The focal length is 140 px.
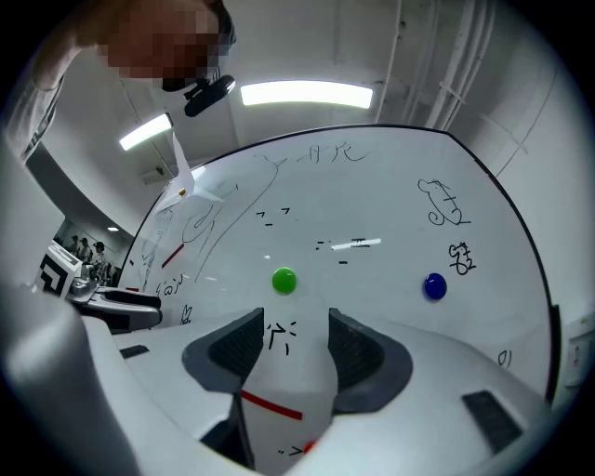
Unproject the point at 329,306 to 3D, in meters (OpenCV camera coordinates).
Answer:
(0.034, 0.074, 0.142)

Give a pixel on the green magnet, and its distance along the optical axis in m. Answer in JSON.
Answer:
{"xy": [284, 279], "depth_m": 0.163}

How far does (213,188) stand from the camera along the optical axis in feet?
1.104

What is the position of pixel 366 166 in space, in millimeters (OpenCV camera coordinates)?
(133, -139, 239)

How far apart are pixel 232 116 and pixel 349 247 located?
2547 millimetres

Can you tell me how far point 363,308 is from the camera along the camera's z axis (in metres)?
0.132

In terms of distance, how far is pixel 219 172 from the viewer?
1.245ft

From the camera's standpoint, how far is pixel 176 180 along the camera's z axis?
49.4 cm

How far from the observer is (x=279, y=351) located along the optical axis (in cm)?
12.7

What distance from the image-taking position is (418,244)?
147 mm

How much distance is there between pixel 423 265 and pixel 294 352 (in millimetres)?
178

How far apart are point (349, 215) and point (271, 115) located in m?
2.276

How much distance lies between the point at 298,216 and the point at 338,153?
191 mm

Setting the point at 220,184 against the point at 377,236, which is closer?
the point at 377,236

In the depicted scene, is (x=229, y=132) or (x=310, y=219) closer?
(x=310, y=219)

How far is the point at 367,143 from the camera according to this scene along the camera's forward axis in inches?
11.14

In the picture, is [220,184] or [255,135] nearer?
[220,184]

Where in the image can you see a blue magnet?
(434, 284)

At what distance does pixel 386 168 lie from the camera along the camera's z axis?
22.6 centimetres
